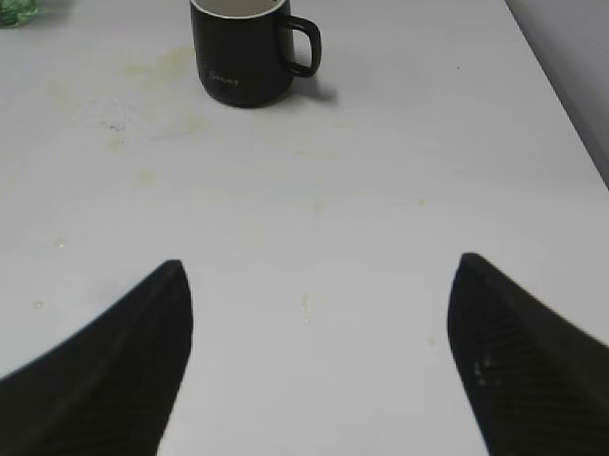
### Which way is the black mug @ (243, 22) from the gripper, left or right?
Left

### How far in front of the end effector tip, along its axis, is the black mug @ (243, 22)? Measure in mm.
307 millimeters

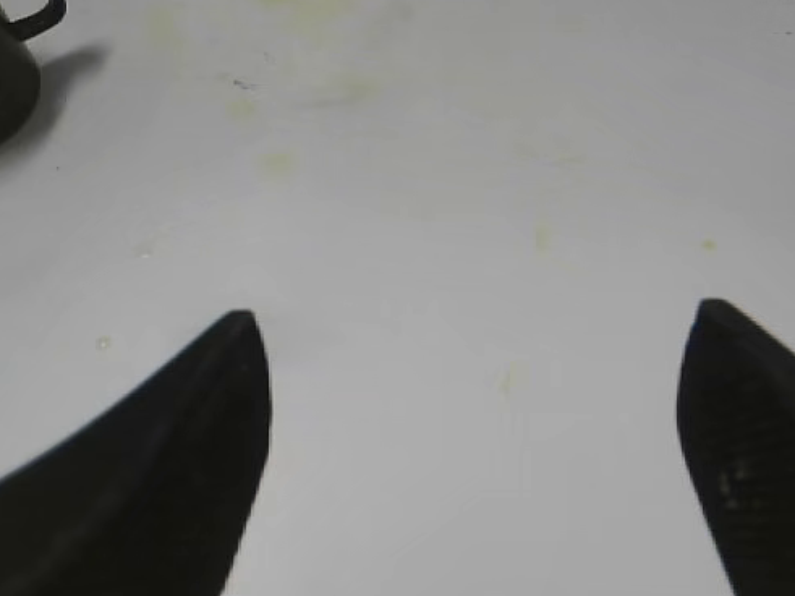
### Which way is the black mug @ (4, 78) from the gripper, left or right?
Left

### How far in front of the end effector tip, along its axis, is the black mug @ (4, 78)? Measure in mm.
288 millimeters

